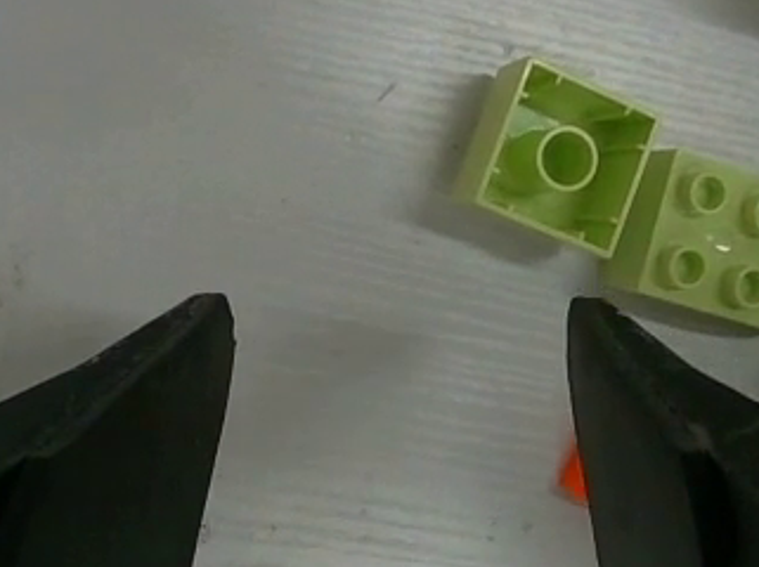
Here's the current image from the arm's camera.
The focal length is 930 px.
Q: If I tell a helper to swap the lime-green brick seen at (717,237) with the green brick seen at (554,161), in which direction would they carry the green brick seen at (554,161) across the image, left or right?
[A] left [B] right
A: B
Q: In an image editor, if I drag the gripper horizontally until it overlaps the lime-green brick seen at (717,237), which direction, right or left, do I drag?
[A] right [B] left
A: A
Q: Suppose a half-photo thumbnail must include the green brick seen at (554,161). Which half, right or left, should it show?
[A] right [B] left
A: A
